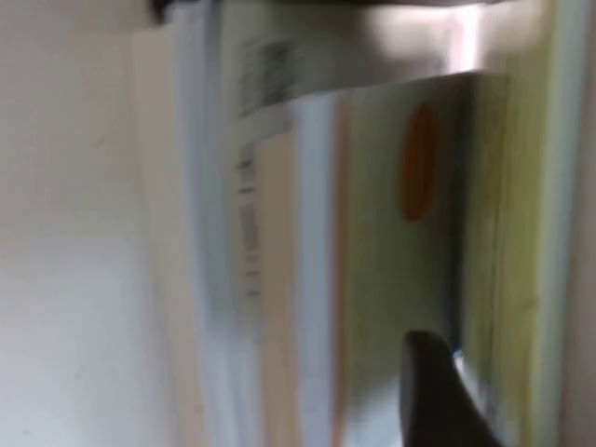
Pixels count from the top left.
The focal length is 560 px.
> What's the extra depth of the point at 158,292 beyond the point at 437,370, in cm? Number only.
14.6
> If I'm looking through this camera, how far away is the point at 594,403, in cm? Number only.
10.8
> Please determine how far apart the point at 158,292 and the point at 437,370 are. Use cm. Number only.
16.7
